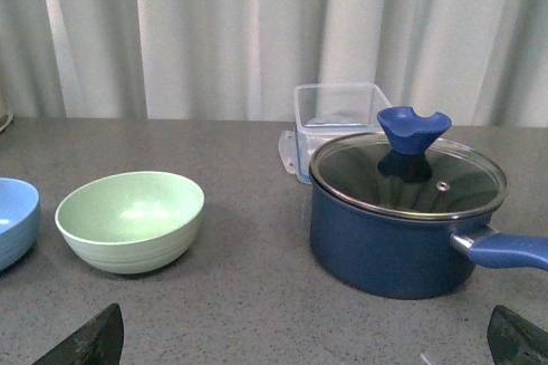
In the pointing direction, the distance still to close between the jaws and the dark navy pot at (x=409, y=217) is 208 millimetres.
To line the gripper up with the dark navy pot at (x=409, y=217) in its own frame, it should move 101 millimetres right and 95 millimetres down.
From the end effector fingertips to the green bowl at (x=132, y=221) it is 394 millimetres.
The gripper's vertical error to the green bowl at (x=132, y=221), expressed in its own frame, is 169 millimetres down.
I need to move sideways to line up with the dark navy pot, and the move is 101 millimetres right.
